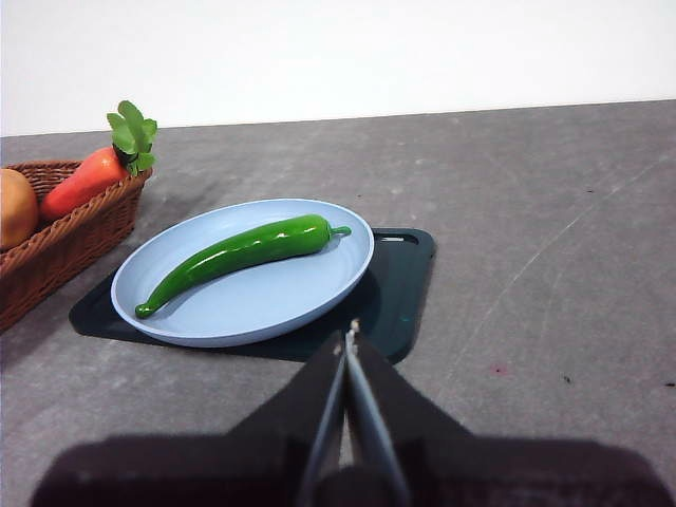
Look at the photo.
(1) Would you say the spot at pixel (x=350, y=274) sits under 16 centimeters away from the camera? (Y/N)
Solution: N
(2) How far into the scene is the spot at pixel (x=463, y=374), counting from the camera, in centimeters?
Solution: About 28.1 centimeters.
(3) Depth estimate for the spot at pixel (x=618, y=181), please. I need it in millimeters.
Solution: Roughly 462 millimeters from the viewpoint.
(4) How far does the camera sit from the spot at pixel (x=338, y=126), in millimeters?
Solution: Close to 729 millimeters.
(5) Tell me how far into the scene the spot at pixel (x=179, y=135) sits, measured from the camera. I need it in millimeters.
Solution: Depth: 782 millimeters.
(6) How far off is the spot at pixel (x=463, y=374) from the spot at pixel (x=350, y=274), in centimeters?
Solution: Roughly 11.8 centimeters.
